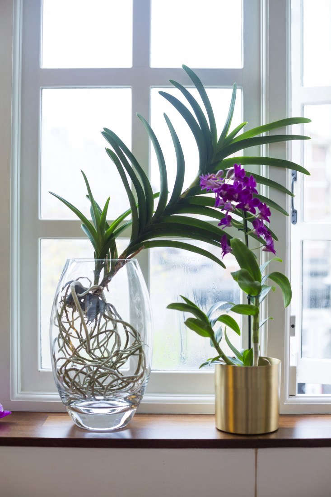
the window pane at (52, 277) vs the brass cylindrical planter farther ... The window pane.
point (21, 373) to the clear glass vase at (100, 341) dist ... 0.33 m.
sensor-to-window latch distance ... 1.54 m.
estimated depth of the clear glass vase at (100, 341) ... 1.32 m.
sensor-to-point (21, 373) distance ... 1.56 m.
